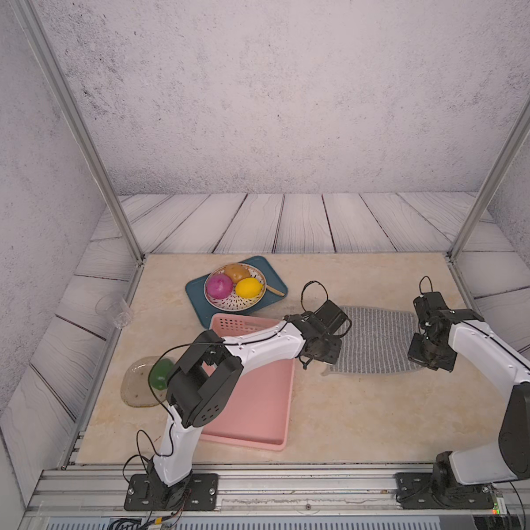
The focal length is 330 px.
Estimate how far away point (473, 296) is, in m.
1.164
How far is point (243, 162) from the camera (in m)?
1.000
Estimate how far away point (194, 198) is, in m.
1.097
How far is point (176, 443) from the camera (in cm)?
56.4
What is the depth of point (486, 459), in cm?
55.0
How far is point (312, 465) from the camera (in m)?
0.812
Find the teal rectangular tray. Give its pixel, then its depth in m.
(271, 278), 1.154 m
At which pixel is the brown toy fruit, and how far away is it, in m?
(237, 272), 1.110 m
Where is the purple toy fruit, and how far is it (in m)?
(218, 285), 1.057 m
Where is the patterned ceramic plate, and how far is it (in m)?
(233, 303), 1.084 m
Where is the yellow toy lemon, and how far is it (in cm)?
(247, 287), 108.3 cm
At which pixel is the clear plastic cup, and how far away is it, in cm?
(114, 306), 104.8 cm
